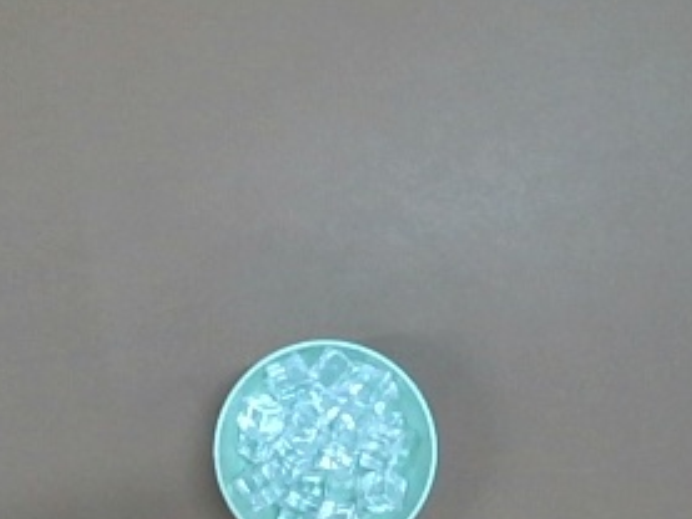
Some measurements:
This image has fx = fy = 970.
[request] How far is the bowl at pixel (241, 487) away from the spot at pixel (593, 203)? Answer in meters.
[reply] approximately 0.287 m
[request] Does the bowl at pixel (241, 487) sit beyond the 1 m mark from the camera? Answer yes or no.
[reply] no
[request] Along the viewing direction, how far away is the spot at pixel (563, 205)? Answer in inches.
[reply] approximately 25.0 in
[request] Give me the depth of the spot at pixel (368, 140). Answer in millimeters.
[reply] approximately 633 mm
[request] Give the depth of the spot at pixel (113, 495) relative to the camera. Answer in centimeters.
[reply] approximately 61.5 cm
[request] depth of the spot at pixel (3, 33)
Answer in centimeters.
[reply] approximately 63.1 cm
